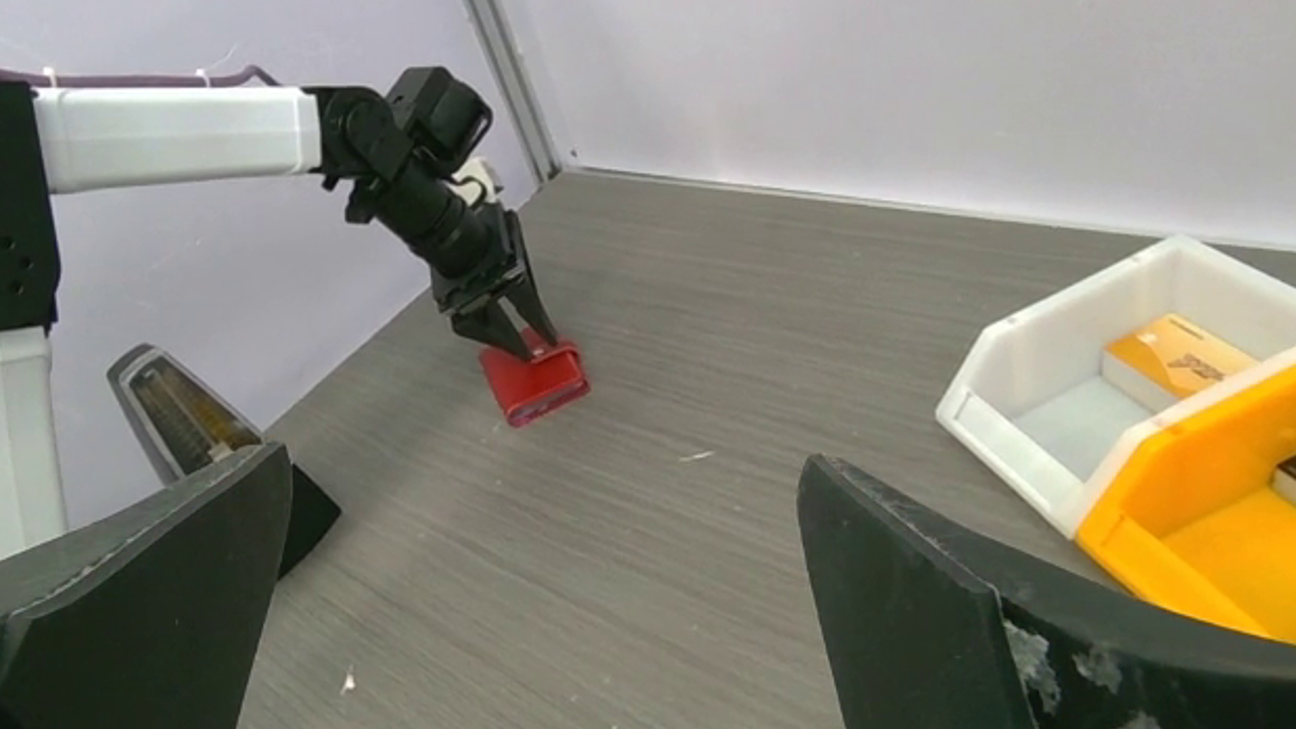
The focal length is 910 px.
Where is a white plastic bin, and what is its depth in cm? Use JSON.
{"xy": [1190, 283], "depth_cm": 55.6}
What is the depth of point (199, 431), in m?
0.667
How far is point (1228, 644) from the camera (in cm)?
7.3
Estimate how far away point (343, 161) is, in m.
0.609
